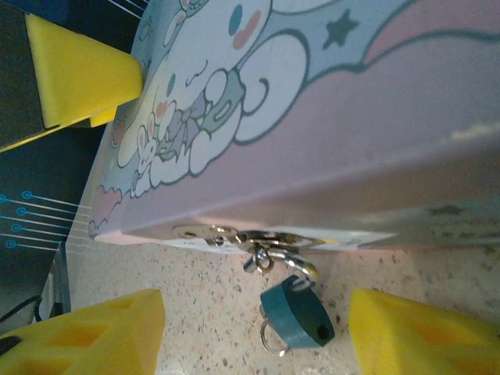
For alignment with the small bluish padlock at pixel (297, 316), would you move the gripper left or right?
Right for the small bluish padlock at pixel (297, 316).
